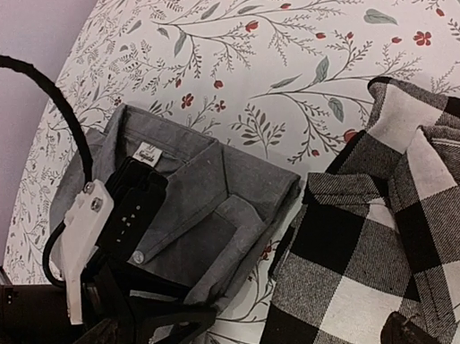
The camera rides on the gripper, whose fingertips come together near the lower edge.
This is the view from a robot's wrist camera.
Advance the TCP 4.5 inches along its approach direction: would it remain short of the collar near (452, 169)?
A) No
B) Yes
Answer: A
Is the gripper lined up with the collar near (452, 169) to within 2 inches?
A) No
B) Yes
Answer: A
Are my fingertips within 3.3 inches of the grey cloth near (229, 200)?
A) Yes
B) No
Answer: B
